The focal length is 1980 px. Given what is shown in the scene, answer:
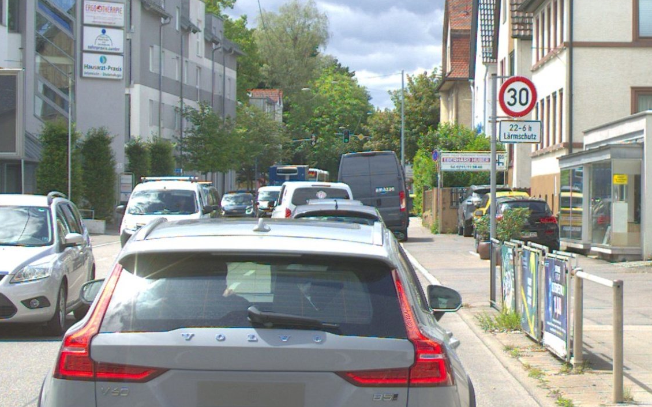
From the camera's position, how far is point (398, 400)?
7537 millimetres

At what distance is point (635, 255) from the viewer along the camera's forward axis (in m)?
41.6

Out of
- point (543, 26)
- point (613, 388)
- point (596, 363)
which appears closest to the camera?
point (613, 388)

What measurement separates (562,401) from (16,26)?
205ft

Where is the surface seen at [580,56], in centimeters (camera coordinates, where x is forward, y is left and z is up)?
(5760, -741, 425)

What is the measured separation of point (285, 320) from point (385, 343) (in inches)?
67.5

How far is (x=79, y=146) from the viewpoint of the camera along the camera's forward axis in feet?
234

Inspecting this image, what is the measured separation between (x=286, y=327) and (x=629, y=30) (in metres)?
48.4

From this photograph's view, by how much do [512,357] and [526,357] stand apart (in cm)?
37

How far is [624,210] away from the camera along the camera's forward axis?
4140cm

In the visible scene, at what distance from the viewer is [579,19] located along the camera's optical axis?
192ft

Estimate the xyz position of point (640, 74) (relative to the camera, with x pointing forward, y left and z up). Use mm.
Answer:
(56425, -9003, 3671)

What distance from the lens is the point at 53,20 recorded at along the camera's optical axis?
79774mm

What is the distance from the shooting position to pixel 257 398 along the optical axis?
24.9 feet

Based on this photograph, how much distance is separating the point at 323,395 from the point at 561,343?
39.2 ft

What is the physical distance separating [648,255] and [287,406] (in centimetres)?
3461

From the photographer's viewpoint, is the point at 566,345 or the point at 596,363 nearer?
the point at 596,363

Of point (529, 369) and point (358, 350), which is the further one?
point (529, 369)

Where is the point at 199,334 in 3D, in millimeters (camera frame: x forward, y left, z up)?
(7610, 485, -501)

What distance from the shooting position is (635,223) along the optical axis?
41.5m

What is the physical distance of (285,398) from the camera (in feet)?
24.9

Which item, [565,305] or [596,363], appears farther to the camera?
[565,305]

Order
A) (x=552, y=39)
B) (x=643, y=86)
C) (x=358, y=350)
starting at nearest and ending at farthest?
(x=358, y=350) < (x=643, y=86) < (x=552, y=39)
